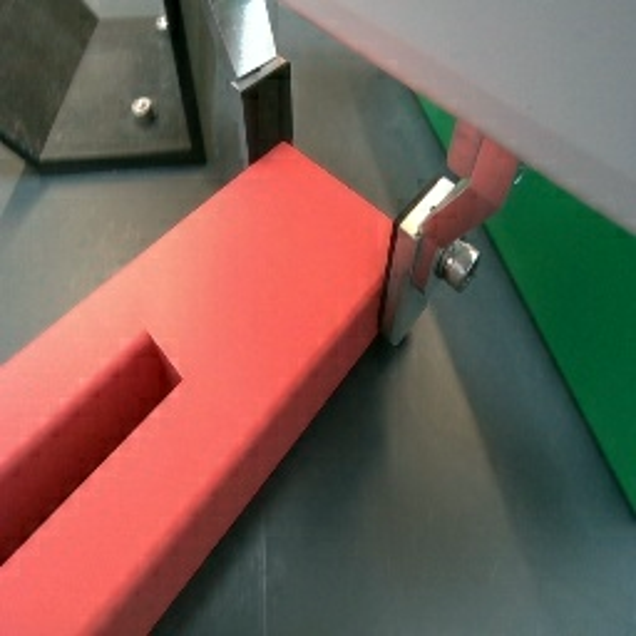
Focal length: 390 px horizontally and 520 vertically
1. Which is further off, the point at (542, 329) or the point at (195, 132)? Format: JSON
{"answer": "point at (195, 132)"}
2. So how far away from us is the point at (170, 550) in this picture? I need it in centimetres. No need to be exact. Format: JSON
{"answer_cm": 9}
3. Between the point at (495, 351) and the point at (83, 170), which is at greater depth? Format: JSON
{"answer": "point at (83, 170)"}
4. quick q: the point at (478, 426) under 8 centimeters from the cam? Format: JSON
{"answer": false}
5. How far does the point at (65, 321) lie from the point of view of this shot? I need it in centimetres. No need to be exact. Format: JSON
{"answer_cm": 11}
6. I want to know how far the point at (542, 329) is from the point at (83, 170). I need it in centimetres. No need to be exact. Format: JSON
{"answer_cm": 20}
7. Next, the distance between the point at (195, 132) and the point at (478, 426). I need it in centimetres. No need to be exact. Format: JSON
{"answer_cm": 15}
8. Could you tell me how far apart the point at (170, 550) and the point at (65, 321) really are? I need it in centimetres. No need to be exact. Format: JSON
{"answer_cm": 6}
